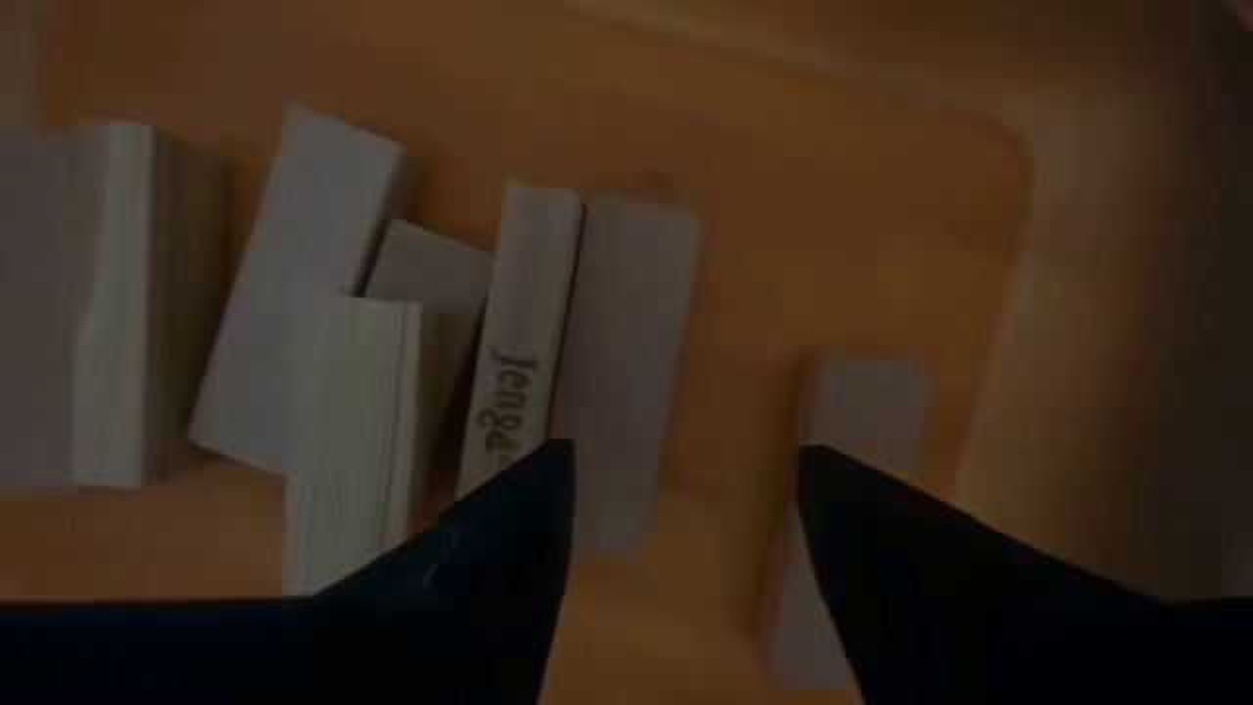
<question>Edge to edge, how wide is the wooden block seen at <641, 237>?
[1] 44 mm
[2] 24 mm
[3] 14 mm
[4] 78 mm</question>
<answer>2</answer>
<question>Tell me the actual length of the wooden block seen at <641, 237>.
[1] 53 mm
[2] 74 mm</question>
<answer>2</answer>
